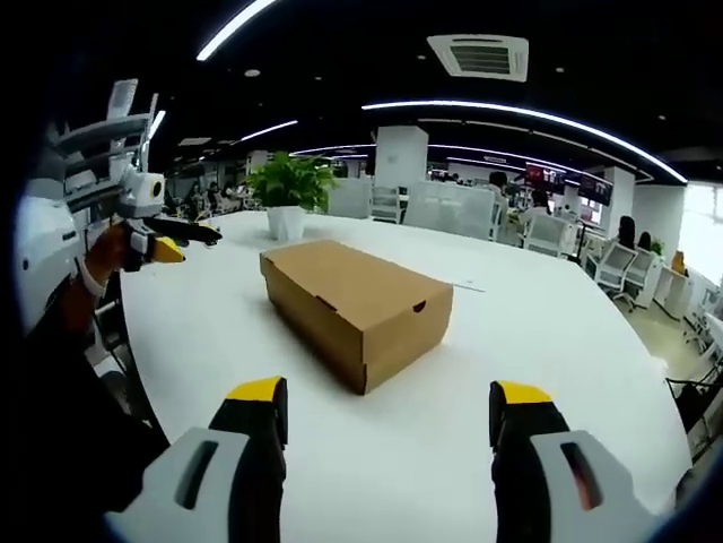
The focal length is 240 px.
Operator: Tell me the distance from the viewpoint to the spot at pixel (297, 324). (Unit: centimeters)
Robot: 32.5 cm
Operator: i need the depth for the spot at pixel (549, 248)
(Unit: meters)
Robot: 2.167 m
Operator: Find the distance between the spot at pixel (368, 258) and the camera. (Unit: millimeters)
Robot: 382 mm
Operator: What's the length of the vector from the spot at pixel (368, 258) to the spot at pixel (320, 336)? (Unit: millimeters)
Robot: 159 mm
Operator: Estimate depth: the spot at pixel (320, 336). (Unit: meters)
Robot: 0.271 m
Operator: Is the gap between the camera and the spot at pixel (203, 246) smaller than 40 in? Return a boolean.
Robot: True
